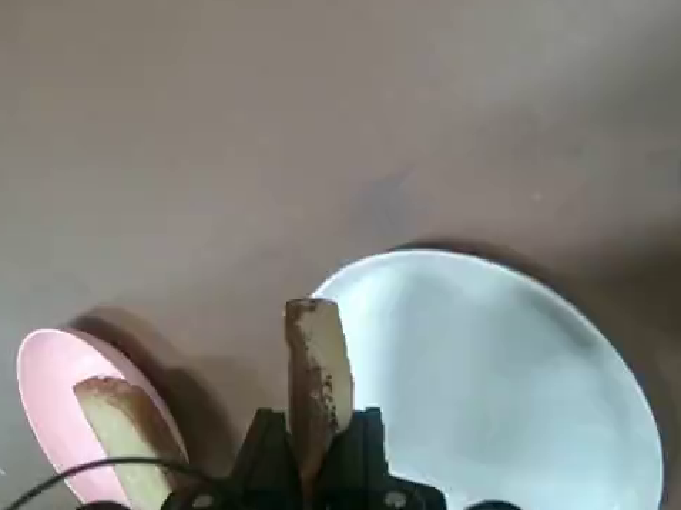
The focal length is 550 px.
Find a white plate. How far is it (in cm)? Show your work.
Position in the image: (520, 403)
Opposite edges: (326, 281), (657, 509)
Apparent size = √((657 - 326)² + (509 - 281)²) = 402 px
Real size ≈ 17.5 cm
Depth = focal length · real size / apparent size = 550 · 17.5 / 402 = 23.9 cm
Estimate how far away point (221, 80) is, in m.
0.29
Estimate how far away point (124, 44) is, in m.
0.32
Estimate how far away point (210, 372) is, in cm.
37.9
